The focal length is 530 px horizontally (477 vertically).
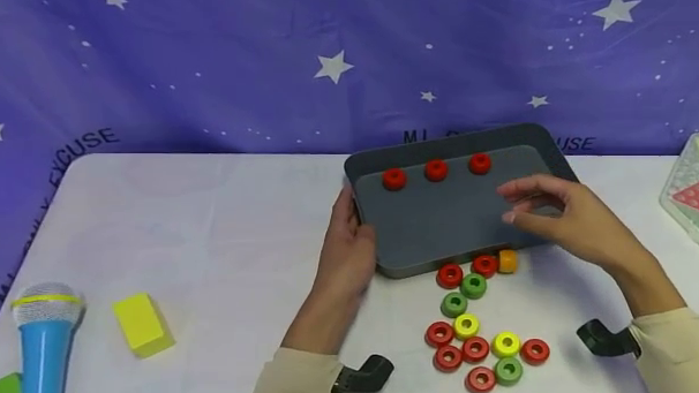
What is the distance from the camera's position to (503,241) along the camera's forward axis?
1.918ft

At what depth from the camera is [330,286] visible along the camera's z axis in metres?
0.496

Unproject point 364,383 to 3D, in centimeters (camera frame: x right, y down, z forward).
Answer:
(1.2, 18.6, 47.7)

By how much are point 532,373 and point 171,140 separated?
53.8 cm

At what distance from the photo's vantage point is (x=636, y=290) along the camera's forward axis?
0.407m

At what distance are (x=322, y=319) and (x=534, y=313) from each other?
0.227m

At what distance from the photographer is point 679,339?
38.3 cm

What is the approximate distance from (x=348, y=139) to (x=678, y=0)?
434 millimetres

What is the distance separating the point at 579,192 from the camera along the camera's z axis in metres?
0.458

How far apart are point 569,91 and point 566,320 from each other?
0.303 metres

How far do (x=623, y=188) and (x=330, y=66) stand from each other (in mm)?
401

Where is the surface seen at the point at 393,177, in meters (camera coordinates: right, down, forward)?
(0.053, -0.027, 0.659)

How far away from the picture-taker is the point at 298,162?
0.728 m

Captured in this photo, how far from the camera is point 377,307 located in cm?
56.4

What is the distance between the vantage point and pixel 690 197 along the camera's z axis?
0.602m

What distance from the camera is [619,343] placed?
42.7 centimetres

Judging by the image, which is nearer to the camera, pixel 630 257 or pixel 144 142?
pixel 630 257

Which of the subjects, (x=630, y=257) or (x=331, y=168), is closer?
(x=630, y=257)

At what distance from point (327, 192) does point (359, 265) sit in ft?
0.627

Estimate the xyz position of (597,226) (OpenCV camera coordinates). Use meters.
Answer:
(0.216, 0.029, 0.432)
